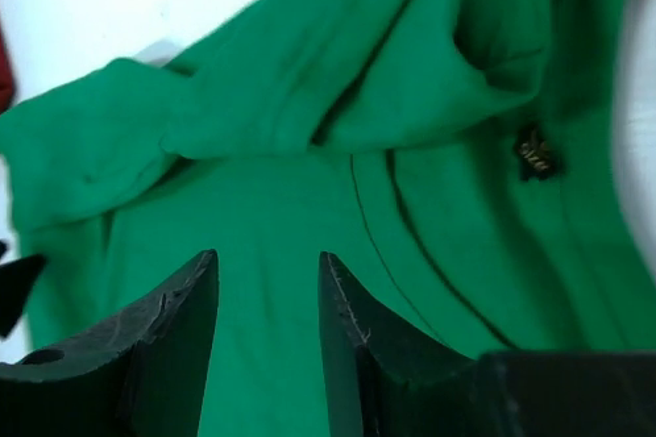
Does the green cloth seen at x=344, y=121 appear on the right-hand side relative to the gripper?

yes

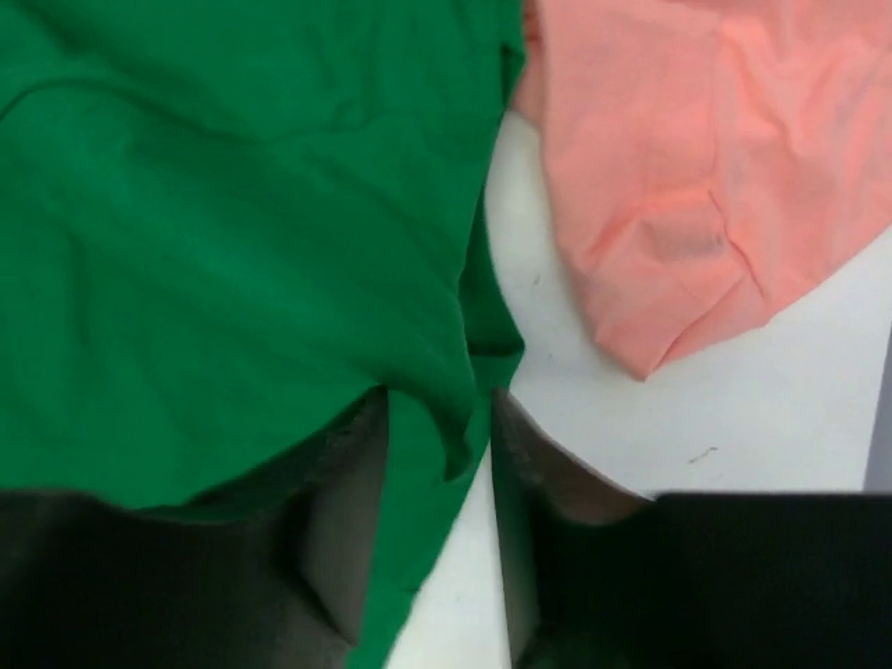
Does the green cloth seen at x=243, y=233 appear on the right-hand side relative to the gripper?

no

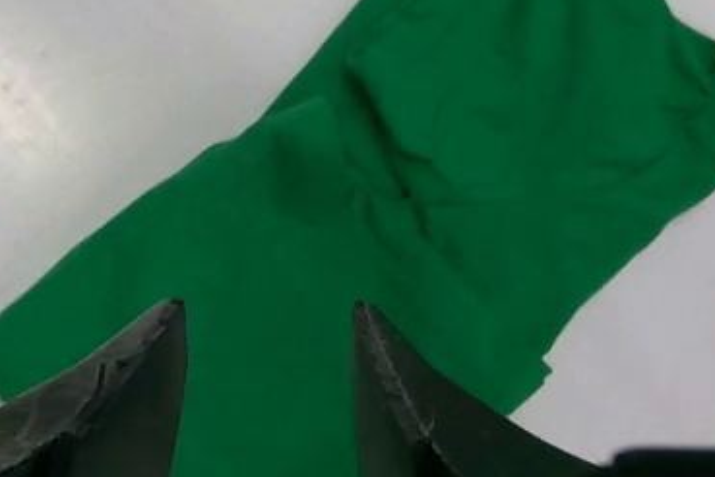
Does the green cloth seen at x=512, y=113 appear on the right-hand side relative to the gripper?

yes

